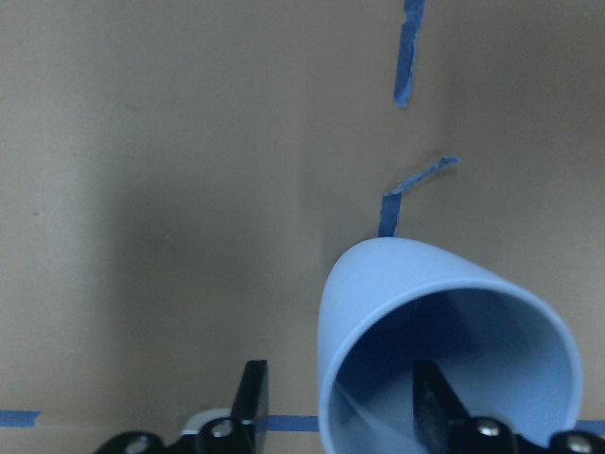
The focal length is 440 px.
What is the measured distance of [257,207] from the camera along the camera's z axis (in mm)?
219

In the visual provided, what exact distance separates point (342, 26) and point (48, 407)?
0.25 m

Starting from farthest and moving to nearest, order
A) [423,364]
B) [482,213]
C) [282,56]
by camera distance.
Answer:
1. [482,213]
2. [282,56]
3. [423,364]

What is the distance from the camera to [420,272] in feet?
0.47

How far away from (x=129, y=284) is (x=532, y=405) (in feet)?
0.61

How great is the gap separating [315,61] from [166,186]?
0.09 metres

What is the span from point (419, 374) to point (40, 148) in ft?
0.64

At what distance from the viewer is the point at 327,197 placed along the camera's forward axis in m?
0.22

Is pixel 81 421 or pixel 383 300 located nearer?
pixel 383 300

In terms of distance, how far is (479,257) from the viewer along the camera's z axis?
232mm

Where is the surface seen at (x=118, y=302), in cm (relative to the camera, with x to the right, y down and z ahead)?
(-9.6, 3.8, 22.5)

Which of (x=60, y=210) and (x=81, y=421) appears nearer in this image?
(x=60, y=210)

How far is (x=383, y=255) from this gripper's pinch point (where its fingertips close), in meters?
0.06

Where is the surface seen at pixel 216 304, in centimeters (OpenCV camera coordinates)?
(-4.6, 3.9, 22.8)

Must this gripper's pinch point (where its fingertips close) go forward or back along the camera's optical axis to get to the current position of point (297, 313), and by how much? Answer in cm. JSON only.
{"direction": "forward", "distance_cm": 7.2}

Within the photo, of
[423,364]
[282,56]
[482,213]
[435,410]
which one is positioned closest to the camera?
[435,410]

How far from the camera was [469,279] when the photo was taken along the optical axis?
12.9 cm

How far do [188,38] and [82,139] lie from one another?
0.07 metres

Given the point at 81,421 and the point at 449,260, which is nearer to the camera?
the point at 449,260

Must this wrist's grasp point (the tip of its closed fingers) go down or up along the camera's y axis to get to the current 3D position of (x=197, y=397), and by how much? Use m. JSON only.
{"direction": "down", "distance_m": 0.035}

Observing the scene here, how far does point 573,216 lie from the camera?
9.07 inches

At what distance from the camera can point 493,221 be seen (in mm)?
228

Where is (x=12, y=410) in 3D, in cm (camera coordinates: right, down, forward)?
(-15.7, 9.8, 23.4)

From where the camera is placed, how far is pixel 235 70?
0.671 ft

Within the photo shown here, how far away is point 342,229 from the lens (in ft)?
0.73

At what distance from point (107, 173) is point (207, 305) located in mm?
82

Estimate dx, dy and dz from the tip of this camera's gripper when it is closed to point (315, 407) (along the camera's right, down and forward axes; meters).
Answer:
(-0.007, 0.042, 0.084)
